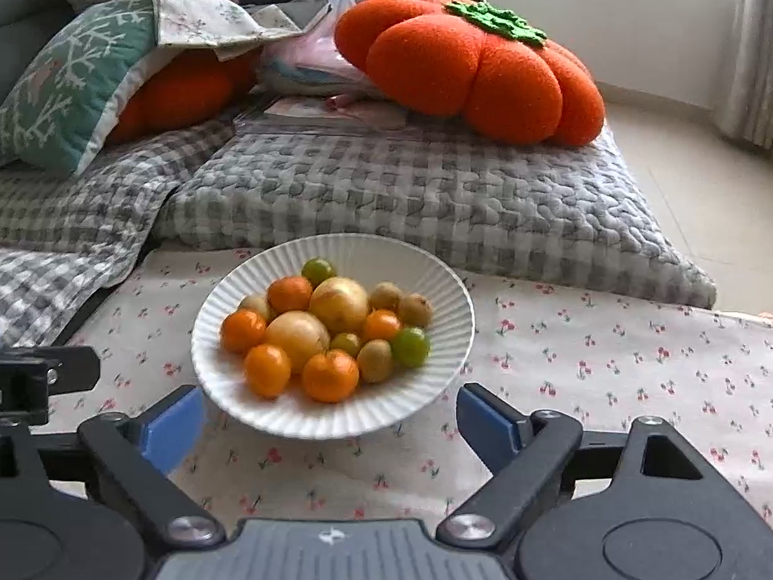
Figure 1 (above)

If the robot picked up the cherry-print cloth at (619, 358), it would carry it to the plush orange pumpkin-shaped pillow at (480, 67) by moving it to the left in the frame.
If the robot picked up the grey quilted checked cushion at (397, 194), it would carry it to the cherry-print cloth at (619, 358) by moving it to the right in the frame.
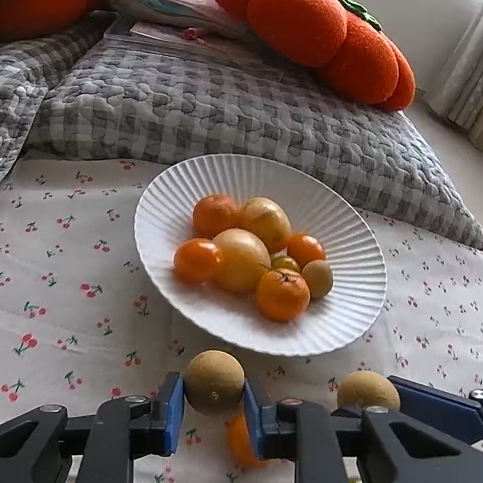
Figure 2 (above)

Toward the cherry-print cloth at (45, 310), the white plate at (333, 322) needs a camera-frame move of 0.21 metres left, 0.01 metres up and 0.01 metres back.
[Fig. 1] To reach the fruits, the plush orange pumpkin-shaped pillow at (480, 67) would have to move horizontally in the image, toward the left.
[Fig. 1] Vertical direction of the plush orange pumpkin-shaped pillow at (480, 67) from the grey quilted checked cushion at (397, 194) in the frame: up
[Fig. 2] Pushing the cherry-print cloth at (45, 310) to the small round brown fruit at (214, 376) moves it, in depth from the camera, closer
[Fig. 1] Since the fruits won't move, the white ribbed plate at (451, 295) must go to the left in the image to meet it.
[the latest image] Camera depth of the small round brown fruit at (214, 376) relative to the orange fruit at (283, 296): closer.
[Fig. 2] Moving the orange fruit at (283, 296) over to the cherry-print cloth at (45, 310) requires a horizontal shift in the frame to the left.
